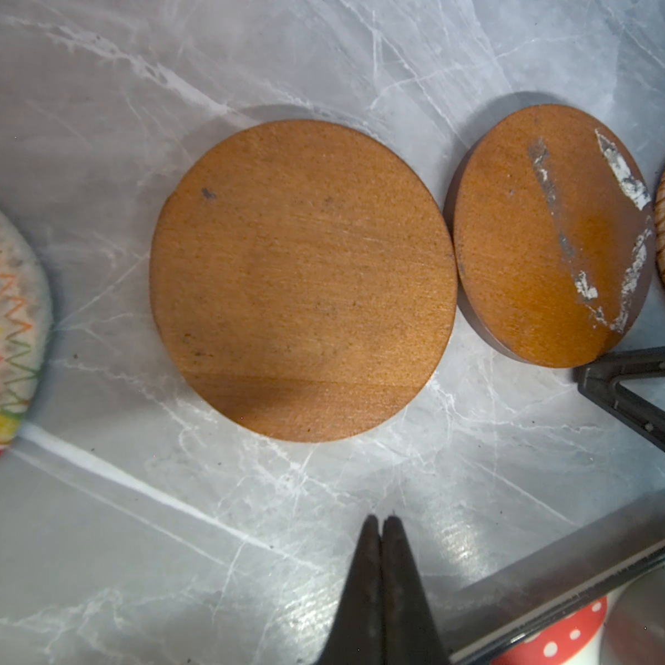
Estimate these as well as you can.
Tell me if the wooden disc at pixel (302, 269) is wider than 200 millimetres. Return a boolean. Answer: False
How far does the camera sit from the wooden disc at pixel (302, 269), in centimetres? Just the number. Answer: 13.3
